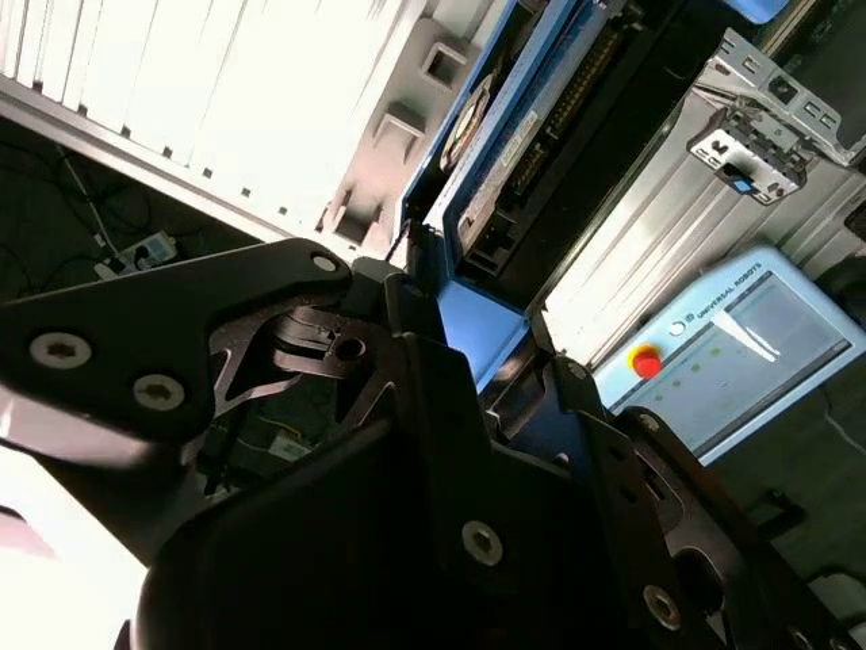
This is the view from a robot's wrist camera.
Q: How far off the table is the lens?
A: The camera is at 0.525 m.
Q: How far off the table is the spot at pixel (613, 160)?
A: It's 0.403 m up.
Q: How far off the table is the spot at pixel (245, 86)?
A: Its height is 0.000 m.
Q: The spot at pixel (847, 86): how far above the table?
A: It's 0.102 m up.
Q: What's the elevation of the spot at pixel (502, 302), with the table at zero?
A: Its height is 0.409 m.
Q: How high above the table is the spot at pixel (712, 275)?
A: It's 0.032 m up.
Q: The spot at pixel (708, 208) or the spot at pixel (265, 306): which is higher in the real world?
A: It's the spot at pixel (265, 306).
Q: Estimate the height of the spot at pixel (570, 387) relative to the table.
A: Its height is 0.432 m.
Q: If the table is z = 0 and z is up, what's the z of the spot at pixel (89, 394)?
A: It's 0.476 m up.
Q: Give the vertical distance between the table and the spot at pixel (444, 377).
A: Its height is 0.453 m.
